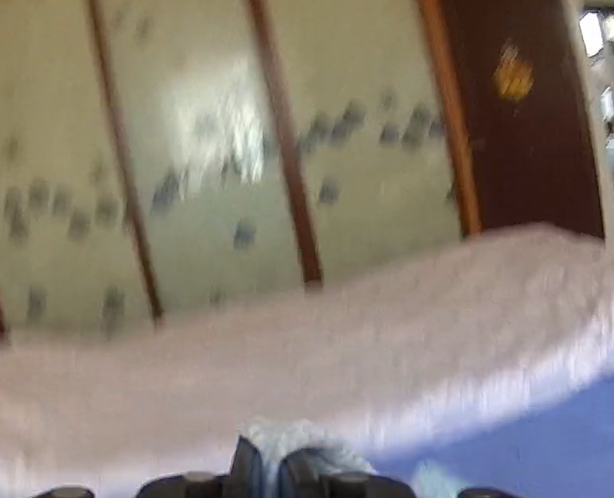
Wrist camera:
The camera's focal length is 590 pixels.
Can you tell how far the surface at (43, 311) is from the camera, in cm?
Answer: about 208.2 centimetres
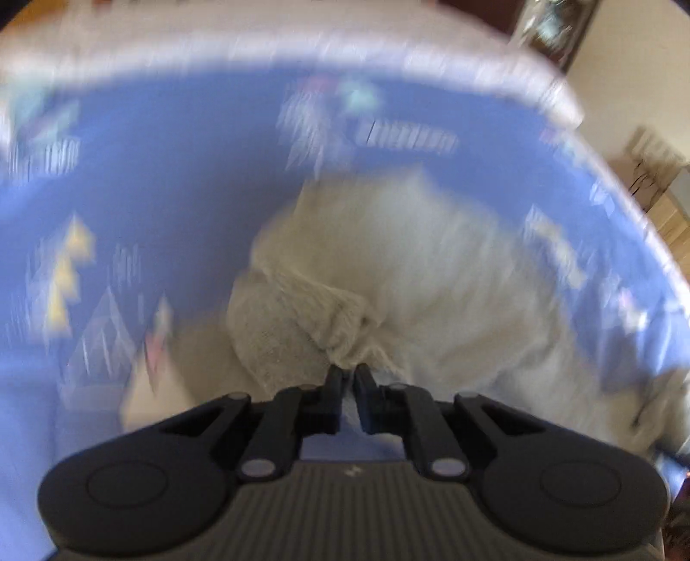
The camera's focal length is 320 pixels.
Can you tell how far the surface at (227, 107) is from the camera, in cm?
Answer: about 40.4 centimetres
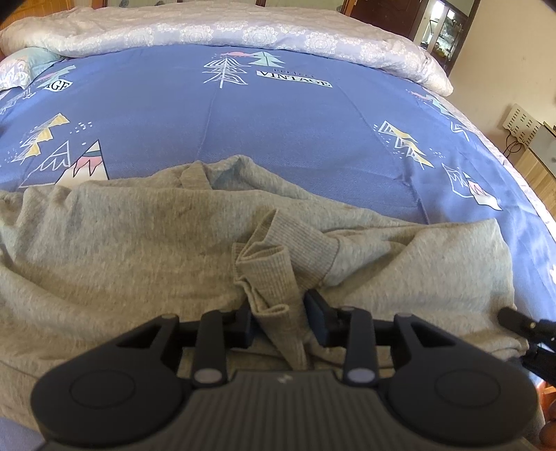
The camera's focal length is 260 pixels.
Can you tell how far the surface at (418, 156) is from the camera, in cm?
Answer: about 36.2 centimetres
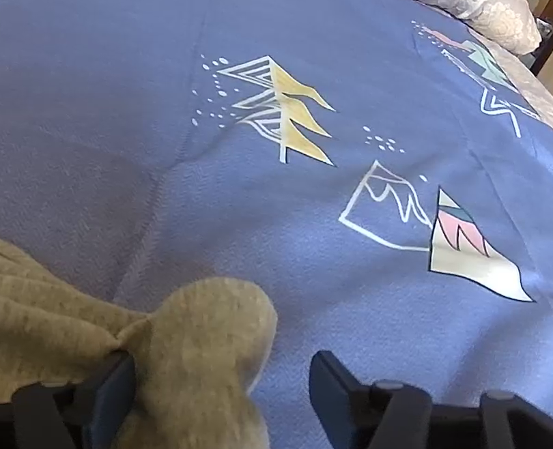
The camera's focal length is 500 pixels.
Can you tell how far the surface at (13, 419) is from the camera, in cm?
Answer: about 7.3 centimetres
